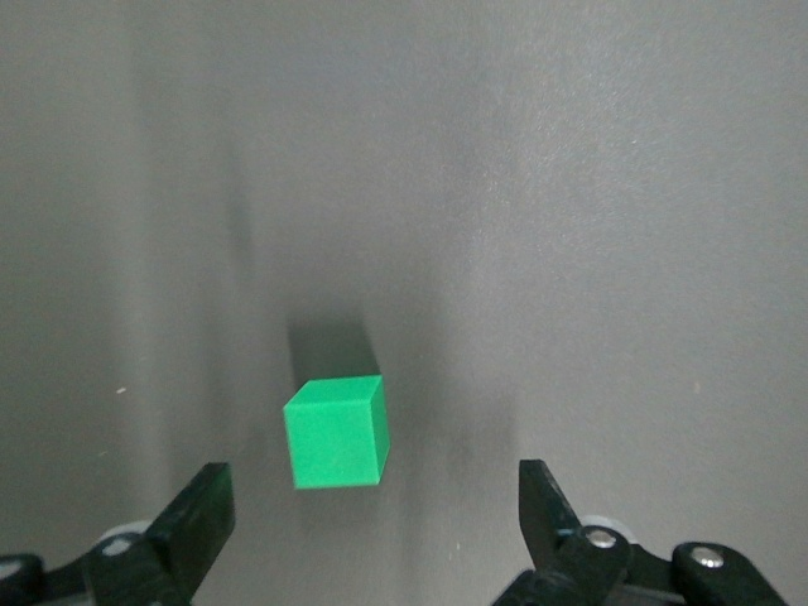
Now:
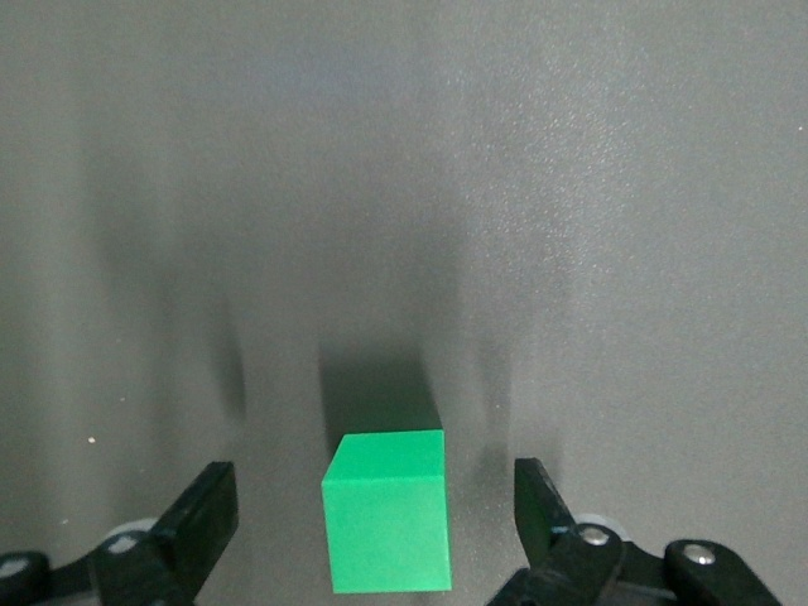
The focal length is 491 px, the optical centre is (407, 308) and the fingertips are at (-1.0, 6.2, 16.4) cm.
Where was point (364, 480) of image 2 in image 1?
[315, 404]
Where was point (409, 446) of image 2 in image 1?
[353, 384]
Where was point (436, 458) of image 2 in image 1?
[370, 390]
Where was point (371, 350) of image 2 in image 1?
[326, 316]
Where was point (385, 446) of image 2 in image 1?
[335, 385]
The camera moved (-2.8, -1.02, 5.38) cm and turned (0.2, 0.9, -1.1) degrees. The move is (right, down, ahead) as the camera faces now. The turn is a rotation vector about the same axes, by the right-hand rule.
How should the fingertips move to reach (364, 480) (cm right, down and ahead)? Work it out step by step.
In image 1: (315, 404)
Lens distortion: small
Corrected for the turn = (315, 404) rotated by (-0.2, -0.9, 1.1) degrees = (305, 404)
Disparity in y = 404 - 480 = -76 px
Pixels from centre = 404 - 308 = 96 px
Depth = (focal length · move down - pixels from centre · move ahead) / disparity = (491 · (-1.02) - 96 · 5.38) / (-76) = (-500.82 - 516.48) / (-76) = -1017.3 / (-76) = 13.4 cm
Right of the camera = (x - centre x) · depth / focal length = (364 - 407) · 13.4 / 491 = -1.2 cm
Down from the camera = (y - centre y) · depth / focal length = (480 - 308) · 13.4 / 491 = 4.7 cm
From the fingertips = (right, down, depth) - fingertips = (-1.2, 4.7, 13.4) - (-1.0, 6.2, 16.4) = (-0.2, -1.5, -3.0) cm
Is that point where the fingertips would close? maybe
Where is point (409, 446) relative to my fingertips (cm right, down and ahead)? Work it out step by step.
In image 1: (353, 384)
Lens distortion: small
Corrected for the turn = (353, 384) rotated by (-0.2, -0.9, 1.1) degrees = (344, 385)
Disparity in x = 344 - 409 = -65 px
Pixels from centre = 344 - 407 = -63 px
Depth = (focal length · move right - pixels from centre · move ahead) / disparity = (491 · (-2.8) - (-63) · 5.38) / (-65) = (-1374.8 - (-338.94)) / (-65) = -1035.86 / (-65) = 15.9 cm
Right of the camera = (x - centre x) · depth / focal length = (409 - 407) · 15.9 / 491 = 0.1 cm
Down from the camera = (y - centre y) · depth / focal length = (446 - 308) · 15.9 / 491 = 4.5 cm
From the fingertips = (right, down, depth) - fingertips = (0.1, 4.5, 15.9) - (-1.0, 6.2, 16.4) = (1.1, -1.7, -0.5) cm
Is that point where the fingertips would close? maybe
